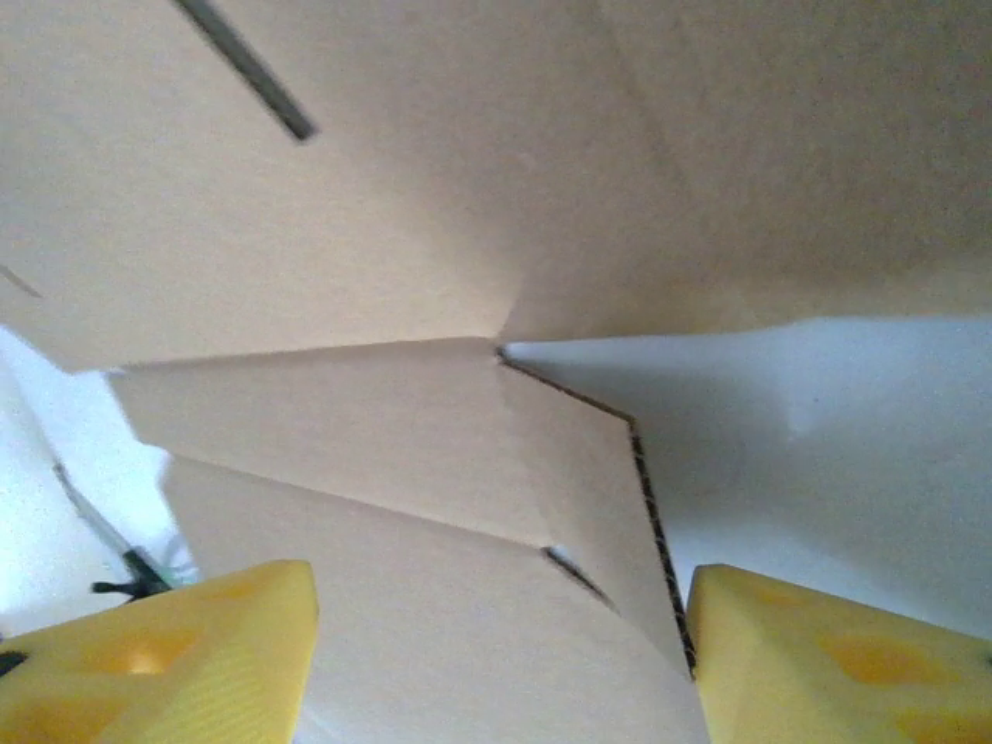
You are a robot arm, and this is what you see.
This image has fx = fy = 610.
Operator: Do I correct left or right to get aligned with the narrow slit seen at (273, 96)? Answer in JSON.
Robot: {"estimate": "left"}
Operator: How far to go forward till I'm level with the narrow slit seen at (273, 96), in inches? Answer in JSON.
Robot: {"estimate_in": 3.0}
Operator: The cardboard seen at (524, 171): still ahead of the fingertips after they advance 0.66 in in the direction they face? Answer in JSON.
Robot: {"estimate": true}
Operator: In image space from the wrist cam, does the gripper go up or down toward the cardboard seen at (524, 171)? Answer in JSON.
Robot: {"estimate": "up"}
